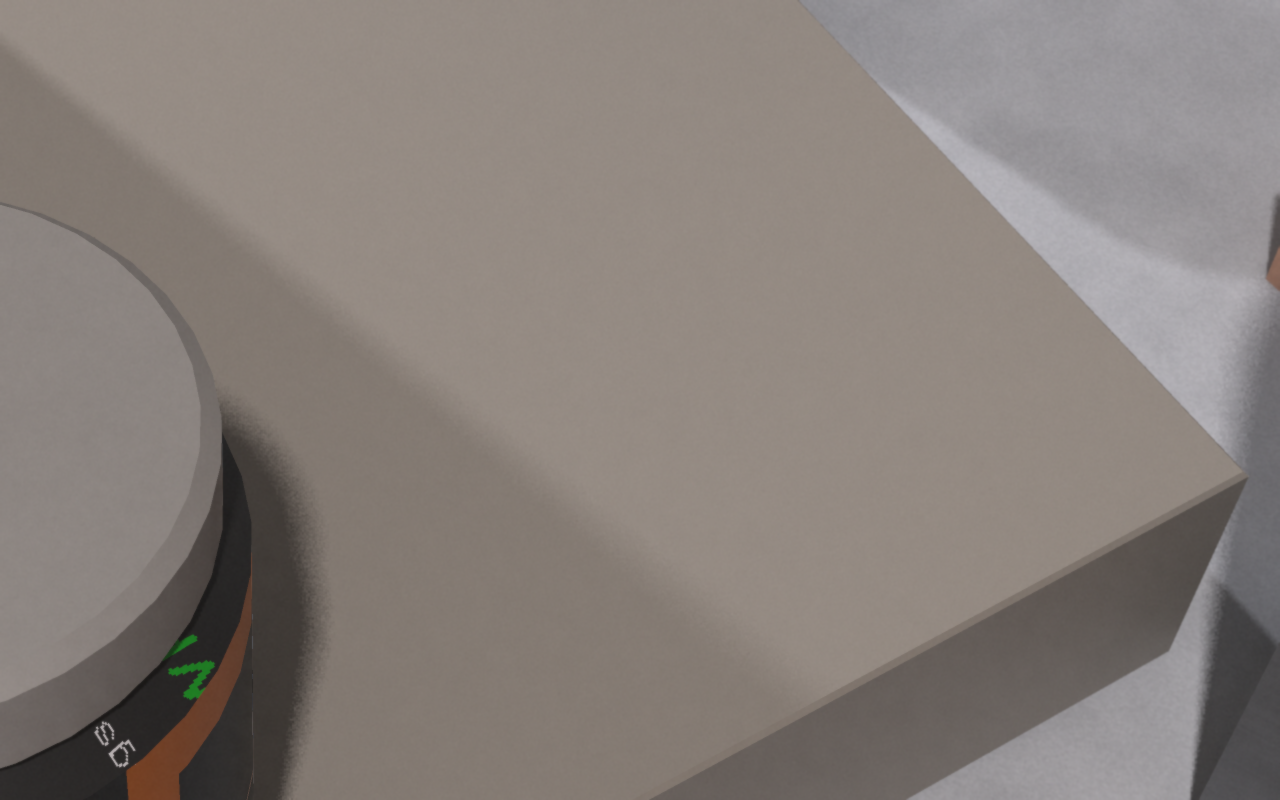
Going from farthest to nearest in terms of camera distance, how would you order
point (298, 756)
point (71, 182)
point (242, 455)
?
point (71, 182), point (242, 455), point (298, 756)

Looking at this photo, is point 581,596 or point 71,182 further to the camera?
point 71,182

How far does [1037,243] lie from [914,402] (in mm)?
100

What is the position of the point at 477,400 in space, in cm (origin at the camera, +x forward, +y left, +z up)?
(40.8, 2.4, 0.0)

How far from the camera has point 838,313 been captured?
426 millimetres

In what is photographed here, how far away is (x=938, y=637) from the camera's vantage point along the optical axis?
0.390 meters

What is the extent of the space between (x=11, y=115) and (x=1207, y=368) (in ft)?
0.689

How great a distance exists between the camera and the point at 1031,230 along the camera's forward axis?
0.508m

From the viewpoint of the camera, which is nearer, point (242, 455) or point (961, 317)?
point (242, 455)

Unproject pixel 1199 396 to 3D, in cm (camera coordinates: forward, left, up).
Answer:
(48.8, -9.8, 0.1)

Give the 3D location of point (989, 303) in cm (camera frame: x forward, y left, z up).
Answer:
(43.0, -5.4, 1.5)

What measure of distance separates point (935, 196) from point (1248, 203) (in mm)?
100

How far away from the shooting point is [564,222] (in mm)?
431

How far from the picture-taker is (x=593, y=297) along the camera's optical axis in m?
0.423

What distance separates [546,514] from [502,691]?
0.031 m

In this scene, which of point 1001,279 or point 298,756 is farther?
point 1001,279

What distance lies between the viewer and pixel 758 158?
0.444m

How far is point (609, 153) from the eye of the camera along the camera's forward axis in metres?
0.442

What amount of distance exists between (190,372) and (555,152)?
0.566 feet

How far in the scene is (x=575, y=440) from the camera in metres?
0.405

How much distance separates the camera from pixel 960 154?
1.701ft

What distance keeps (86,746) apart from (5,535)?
2.2cm

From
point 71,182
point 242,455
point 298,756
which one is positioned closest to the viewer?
point 298,756
